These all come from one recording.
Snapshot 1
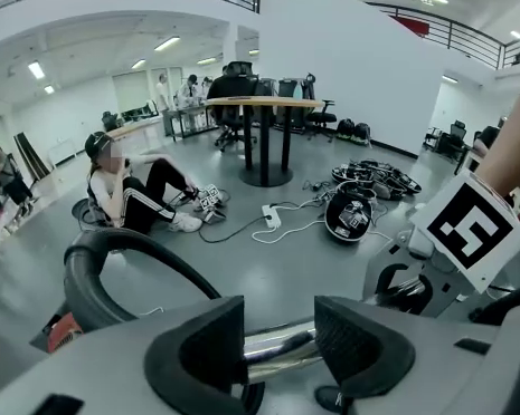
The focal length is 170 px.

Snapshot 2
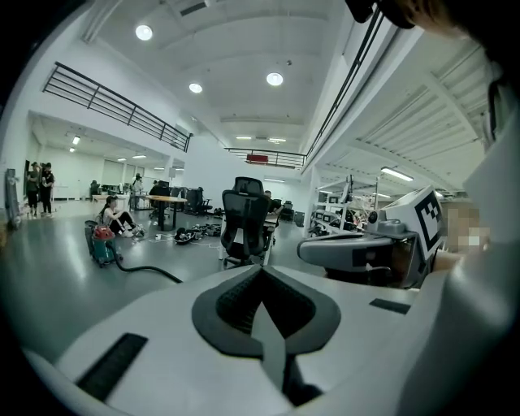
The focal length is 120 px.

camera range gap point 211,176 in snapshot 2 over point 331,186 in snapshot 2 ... 2531 millimetres
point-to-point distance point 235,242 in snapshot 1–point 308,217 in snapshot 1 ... 563 millimetres
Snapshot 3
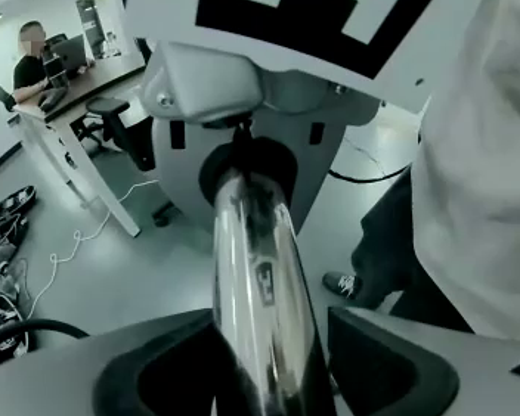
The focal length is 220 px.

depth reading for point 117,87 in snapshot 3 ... 772 millimetres
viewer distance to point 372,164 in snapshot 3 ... 1455 millimetres
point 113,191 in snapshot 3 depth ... 1471 millimetres
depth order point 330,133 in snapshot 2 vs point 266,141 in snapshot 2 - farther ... point 266,141 in snapshot 2
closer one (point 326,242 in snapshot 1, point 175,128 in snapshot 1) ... point 326,242 in snapshot 1
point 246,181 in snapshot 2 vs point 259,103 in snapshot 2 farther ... point 259,103 in snapshot 2
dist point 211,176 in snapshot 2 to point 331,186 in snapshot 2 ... 4542 millimetres
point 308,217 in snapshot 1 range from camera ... 1225 millimetres
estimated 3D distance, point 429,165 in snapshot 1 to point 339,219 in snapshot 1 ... 3184 millimetres
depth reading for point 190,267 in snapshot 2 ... 1447 millimetres
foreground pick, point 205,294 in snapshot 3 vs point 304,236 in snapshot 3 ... point 205,294 in snapshot 3
